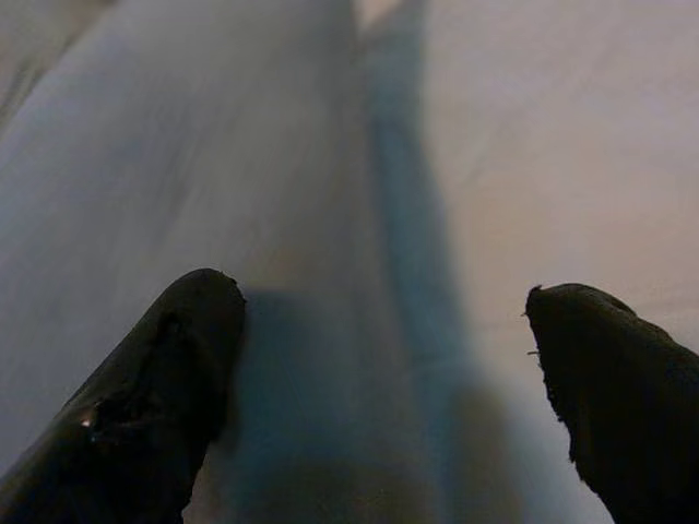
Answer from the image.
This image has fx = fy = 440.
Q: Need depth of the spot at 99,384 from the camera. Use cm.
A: Roughly 6.0 cm.
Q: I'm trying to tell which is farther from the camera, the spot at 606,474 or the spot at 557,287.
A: The spot at 557,287.
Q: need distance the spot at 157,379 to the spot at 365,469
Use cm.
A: Roughly 5.5 cm.
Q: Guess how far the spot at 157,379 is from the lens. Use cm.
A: Roughly 6.8 cm.
